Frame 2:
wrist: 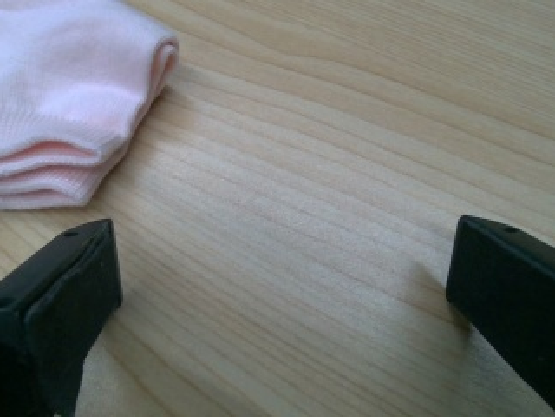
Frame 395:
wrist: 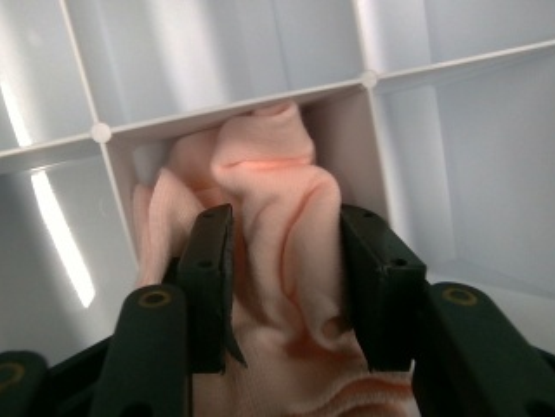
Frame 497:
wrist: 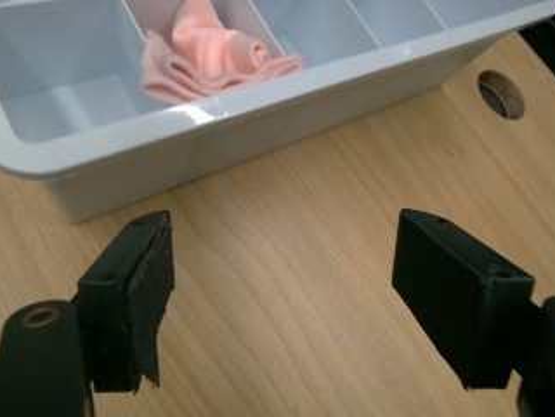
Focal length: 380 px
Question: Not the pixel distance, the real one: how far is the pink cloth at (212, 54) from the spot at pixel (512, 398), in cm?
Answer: About 25.1cm.

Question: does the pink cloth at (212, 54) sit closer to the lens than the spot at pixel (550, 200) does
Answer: Yes

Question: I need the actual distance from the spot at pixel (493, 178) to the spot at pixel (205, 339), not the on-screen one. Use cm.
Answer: Roughly 23.6cm in a straight line.

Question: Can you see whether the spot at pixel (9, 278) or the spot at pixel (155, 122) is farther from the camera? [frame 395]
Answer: Farther: the spot at pixel (9, 278)

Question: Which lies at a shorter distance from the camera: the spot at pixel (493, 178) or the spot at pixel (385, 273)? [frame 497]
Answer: The nearer one is the spot at pixel (385, 273).

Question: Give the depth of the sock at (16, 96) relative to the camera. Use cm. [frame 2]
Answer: Approximately 10.5cm.

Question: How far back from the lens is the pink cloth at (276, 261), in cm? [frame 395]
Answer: About 8.3cm.

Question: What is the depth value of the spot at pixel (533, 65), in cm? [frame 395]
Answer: Its depth is about 11.0cm.

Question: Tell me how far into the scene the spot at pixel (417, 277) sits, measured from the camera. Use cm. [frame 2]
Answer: 10.7cm.

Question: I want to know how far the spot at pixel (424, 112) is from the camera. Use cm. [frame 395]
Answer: That's 14.8cm.

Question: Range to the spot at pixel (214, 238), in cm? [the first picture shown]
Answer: The depth is 10.7cm.

